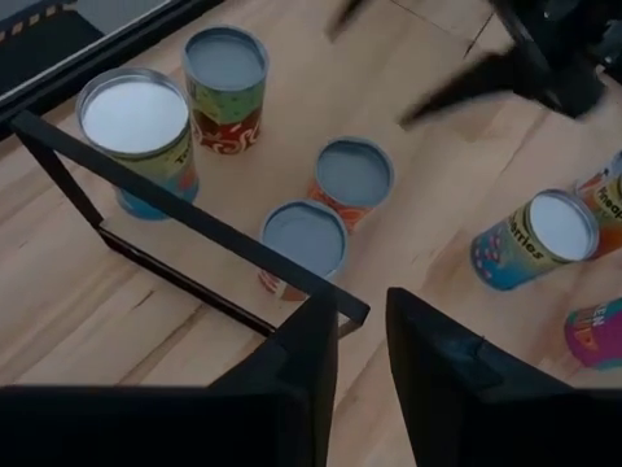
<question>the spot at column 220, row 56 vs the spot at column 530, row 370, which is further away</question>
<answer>the spot at column 220, row 56</answer>
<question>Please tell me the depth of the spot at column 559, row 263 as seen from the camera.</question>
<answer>34.8 centimeters</answer>
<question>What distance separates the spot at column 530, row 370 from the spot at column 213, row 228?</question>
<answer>17.0 centimeters</answer>
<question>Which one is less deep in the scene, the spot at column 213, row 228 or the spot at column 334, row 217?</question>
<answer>the spot at column 213, row 228</answer>
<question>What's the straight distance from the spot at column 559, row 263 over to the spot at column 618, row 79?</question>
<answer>42.8 centimeters</answer>
